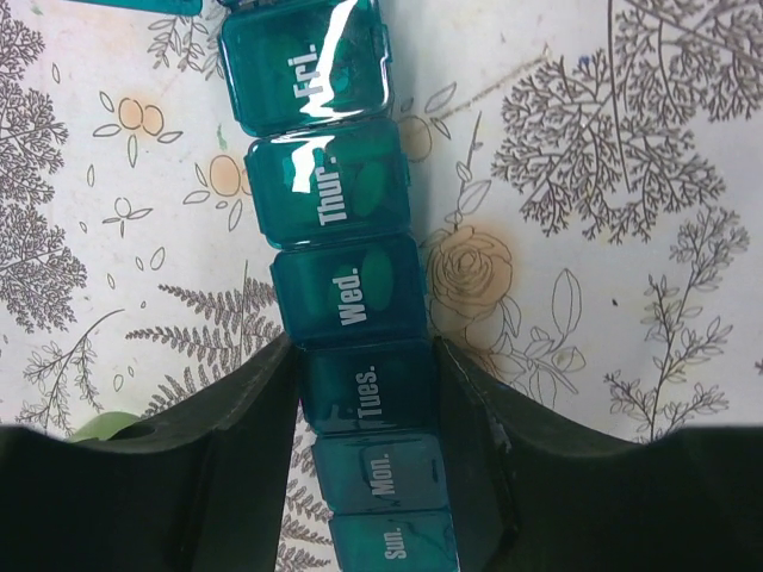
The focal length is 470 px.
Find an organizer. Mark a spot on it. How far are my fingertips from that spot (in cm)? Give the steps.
Where the fingertips would meet: at (367, 346), depth ≈ 14.9 cm
Organizer: at (305, 62), depth ≈ 10.9 cm
Ahead = object depth - fingertip depth = 10.9 - 14.9 = -4.0 cm
Right of the fingertips ≈ -1.4 cm
Down from the fingertips ≈ -7.1 cm
Distance = √(ahead² + right² + down²) = √((-4.0)² + (-1.4)² + (-7.1)²) = 8.3 cm
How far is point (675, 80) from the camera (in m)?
0.115
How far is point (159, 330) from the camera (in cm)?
17.4
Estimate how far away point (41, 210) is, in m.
0.168
